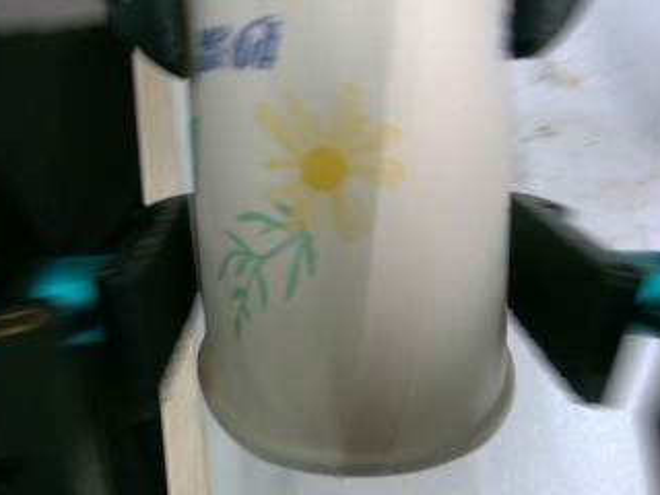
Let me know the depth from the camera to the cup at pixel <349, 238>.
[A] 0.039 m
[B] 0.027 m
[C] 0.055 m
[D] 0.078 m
[D] 0.078 m
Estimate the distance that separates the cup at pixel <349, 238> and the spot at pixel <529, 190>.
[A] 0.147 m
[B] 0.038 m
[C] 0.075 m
[A] 0.147 m
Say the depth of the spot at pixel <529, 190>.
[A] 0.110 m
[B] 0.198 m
[B] 0.198 m
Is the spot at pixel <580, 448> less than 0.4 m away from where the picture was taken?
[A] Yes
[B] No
[A] Yes
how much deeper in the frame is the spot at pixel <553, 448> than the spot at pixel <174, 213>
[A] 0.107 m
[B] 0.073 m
[B] 0.073 m
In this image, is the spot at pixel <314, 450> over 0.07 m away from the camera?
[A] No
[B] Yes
[B] Yes
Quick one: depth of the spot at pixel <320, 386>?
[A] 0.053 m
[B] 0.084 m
[B] 0.084 m
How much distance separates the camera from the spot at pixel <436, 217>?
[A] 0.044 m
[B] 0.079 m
[B] 0.079 m
